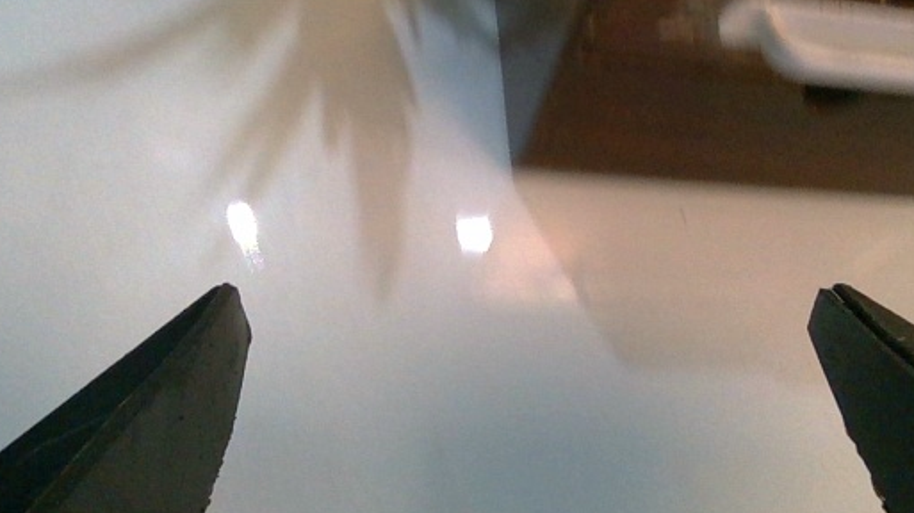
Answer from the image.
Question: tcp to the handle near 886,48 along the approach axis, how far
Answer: 27.3 cm.

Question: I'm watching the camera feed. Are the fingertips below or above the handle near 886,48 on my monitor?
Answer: Below.

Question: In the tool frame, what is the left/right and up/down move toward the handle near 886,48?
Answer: 21.7 cm to the right, 6.8 cm down.

